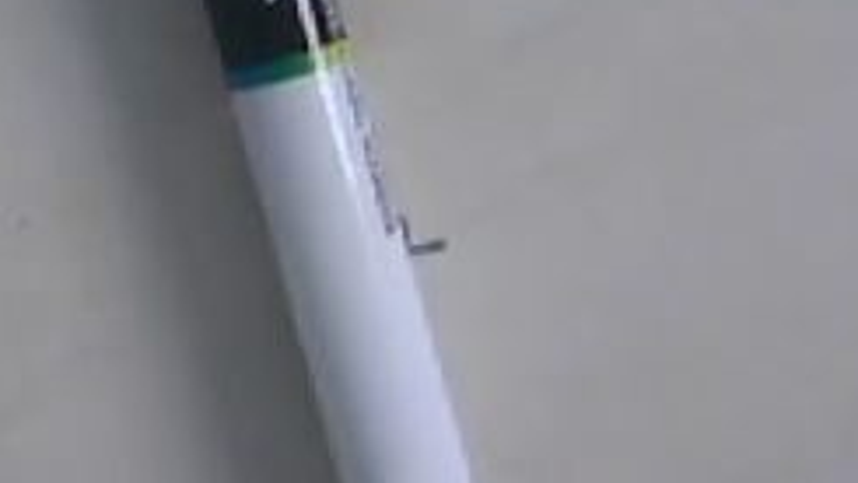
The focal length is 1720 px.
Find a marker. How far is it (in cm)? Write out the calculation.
Location: (358, 253)
Endpoints: (236, 105), (351, 73)
Apparent size = sqrt((351 - 236)^2 + (105 - 73)^2) = 119 px
True size ≈ 1.3 cm
Distance from the camera = focal length * true size / apparent size = 1720 * 1.3 / 119 = 18.8 cm
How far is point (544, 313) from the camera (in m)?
0.21
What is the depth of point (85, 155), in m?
0.21
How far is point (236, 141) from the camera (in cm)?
20.7
